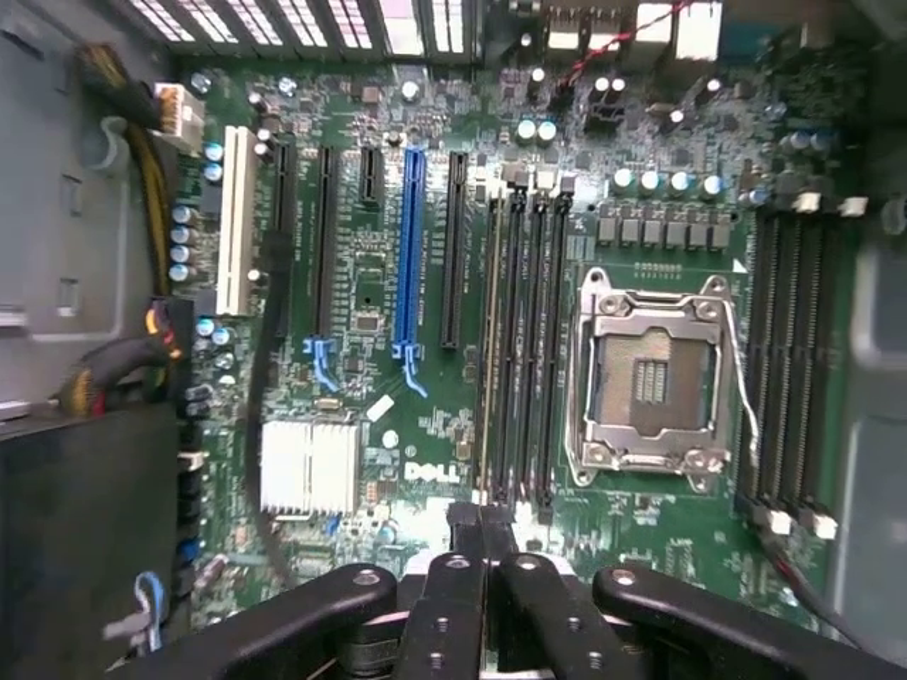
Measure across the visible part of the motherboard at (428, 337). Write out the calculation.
Real size ~ 30.7 cm
Endpoints: (197, 337), (845, 338)
Apparent size = sqrt((845 - 197)**2 + (338 - 337)**2) = 648 px
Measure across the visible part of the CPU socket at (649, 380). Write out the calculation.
Real size ~ 8.3 cm
Endpoints: (644, 472), (655, 294)
Apparent size = sqrt((655 - 644)**2 + (472 - 294)**2) = 178 px
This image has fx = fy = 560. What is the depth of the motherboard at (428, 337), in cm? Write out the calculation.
Depth = focal length * real size / apparent size = 560 * 30.7 / 648 = 26.5 cm
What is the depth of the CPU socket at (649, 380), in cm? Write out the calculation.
Depth = focal length * real size / apparent size = 560 * 8.3 / 178 = 26.1 cm
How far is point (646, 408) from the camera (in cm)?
26.2
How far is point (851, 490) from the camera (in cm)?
25.6
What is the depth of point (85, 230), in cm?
22.0
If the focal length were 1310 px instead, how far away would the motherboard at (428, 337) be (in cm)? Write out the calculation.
Depth = focal length * real size / apparent size = 1310 * 30.7 / 648 = 62.1 cm
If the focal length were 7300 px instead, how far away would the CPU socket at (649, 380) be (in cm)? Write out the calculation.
Depth = focal length * real size / apparent size = 7300 * 8.3 / 178 = 340.4 cm
